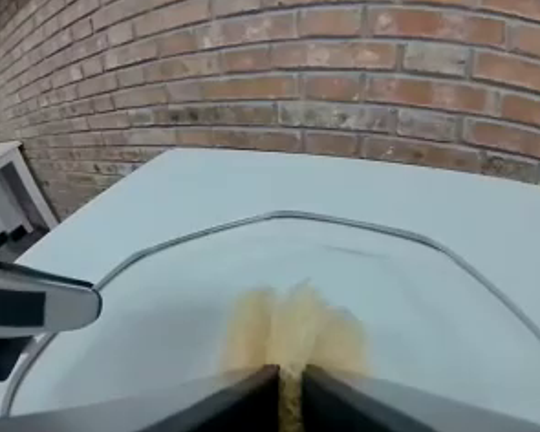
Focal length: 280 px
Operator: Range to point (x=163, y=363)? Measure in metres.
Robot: 0.203 m
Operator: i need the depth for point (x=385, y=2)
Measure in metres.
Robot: 0.383 m
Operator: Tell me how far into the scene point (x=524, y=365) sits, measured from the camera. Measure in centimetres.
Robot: 14.8 cm
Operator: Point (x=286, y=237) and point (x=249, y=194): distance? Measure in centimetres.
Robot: 11.4 cm
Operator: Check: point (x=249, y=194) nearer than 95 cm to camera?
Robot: yes
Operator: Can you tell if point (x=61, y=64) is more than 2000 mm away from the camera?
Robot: no
